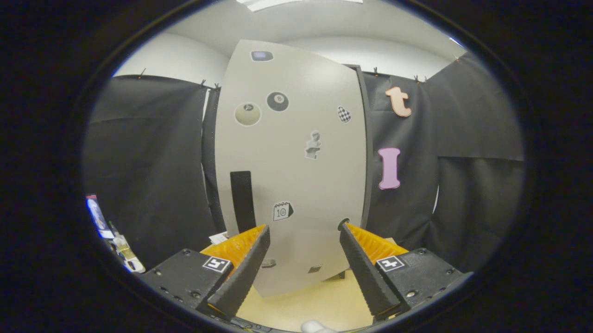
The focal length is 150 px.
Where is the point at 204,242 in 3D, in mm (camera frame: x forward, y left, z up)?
(892, 803, -707)

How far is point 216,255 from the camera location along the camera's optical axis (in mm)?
83

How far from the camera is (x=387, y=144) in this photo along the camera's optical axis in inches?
34.96

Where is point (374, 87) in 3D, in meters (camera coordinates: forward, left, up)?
(0.871, -0.561, 0.718)

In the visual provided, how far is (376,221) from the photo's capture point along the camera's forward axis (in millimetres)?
931

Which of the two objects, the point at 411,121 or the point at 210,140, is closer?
the point at 411,121

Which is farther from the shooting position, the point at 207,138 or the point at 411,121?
the point at 207,138

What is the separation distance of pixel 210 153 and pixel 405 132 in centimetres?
147.4

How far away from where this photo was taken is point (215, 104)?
1014mm

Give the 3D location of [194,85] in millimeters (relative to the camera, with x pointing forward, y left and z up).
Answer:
(831, 929, 841)

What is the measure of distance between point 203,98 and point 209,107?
0.404 ft

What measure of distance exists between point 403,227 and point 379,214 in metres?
0.291

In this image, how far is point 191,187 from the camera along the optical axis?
35.36 inches

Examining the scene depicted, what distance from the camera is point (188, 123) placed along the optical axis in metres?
0.864

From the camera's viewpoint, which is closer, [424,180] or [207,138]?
[424,180]

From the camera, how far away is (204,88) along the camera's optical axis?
0.923 m

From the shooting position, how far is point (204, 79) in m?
0.893

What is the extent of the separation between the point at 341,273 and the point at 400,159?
893 mm

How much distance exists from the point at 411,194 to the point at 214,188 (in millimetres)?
1500

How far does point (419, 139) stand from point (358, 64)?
875 mm

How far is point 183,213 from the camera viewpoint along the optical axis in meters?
0.803
